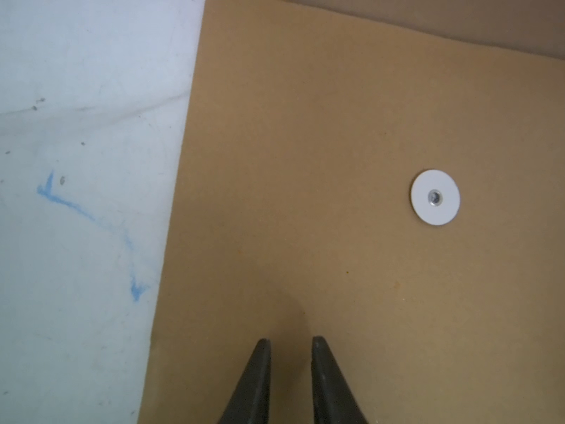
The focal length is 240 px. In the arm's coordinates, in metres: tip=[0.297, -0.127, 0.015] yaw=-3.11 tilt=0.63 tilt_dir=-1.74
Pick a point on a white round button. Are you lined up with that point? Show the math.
White round button: at (436, 198)
Spot straight below the gripper: (282, 347)
Error right in the picture ≈ 0.073 m
Error up in the picture ≈ 0.059 m
Picture right, in the arm's axes = (cos(yaw), sin(yaw)) = (cos(-3.11), sin(-3.11)) = (-1.000, -0.032)
Picture up, in the arm's axes = (-sin(yaw), cos(yaw)) = (0.032, -1.000)
Move = error right × picture right + error up × picture up = 0.073 × (-1.000, -0.032) + 0.059 × (0.032, -1.000) = (-0.071, -0.061) m
Target = tip + move = (0.297, -0.127) + (-0.071, -0.061) = (0.226, -0.188) m
Length of the move = √((-0.071)² + (-0.061)²) = 0.094 m
Lined up (within 0.02 m)? 0.094 ≥ 0.02, so no
